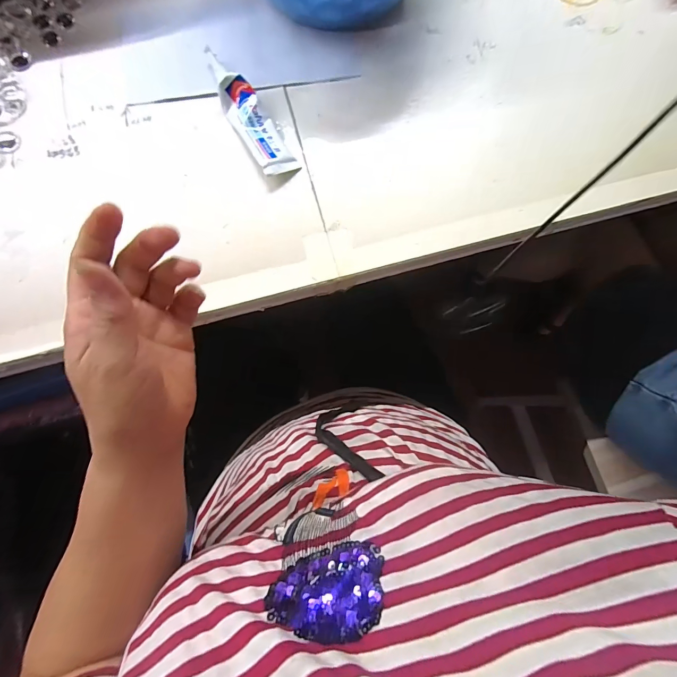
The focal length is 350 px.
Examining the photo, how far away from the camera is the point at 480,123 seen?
352mm

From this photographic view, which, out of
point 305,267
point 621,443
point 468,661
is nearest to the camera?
point 468,661

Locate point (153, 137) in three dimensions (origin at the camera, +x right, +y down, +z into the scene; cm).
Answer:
(-18.2, -19.8, 34.1)

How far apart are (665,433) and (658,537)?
1.433 ft

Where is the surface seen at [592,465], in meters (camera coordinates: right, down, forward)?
(0.445, 0.223, 0.607)

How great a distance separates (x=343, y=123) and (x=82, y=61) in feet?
0.90

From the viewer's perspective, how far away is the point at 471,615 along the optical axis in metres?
0.18

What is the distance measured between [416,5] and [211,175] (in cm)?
29.3

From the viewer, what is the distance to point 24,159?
1.094 ft

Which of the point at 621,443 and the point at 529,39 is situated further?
the point at 621,443

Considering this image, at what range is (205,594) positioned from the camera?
0.687 feet

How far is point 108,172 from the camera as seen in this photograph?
1.083ft

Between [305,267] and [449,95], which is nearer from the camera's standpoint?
[305,267]

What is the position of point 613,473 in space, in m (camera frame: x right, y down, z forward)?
(0.467, 0.229, 0.589)

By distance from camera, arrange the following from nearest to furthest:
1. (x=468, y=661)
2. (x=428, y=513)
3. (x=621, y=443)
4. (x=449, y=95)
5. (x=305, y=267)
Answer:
(x=468, y=661), (x=428, y=513), (x=305, y=267), (x=449, y=95), (x=621, y=443)

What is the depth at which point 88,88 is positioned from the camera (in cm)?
34.6

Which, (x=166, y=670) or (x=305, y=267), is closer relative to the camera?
(x=166, y=670)

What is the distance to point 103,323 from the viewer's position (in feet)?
0.58

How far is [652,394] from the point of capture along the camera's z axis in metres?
0.50

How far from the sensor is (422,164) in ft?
1.14

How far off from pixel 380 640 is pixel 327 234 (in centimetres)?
29.6

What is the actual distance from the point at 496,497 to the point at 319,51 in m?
0.43

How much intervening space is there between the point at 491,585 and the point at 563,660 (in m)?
0.04
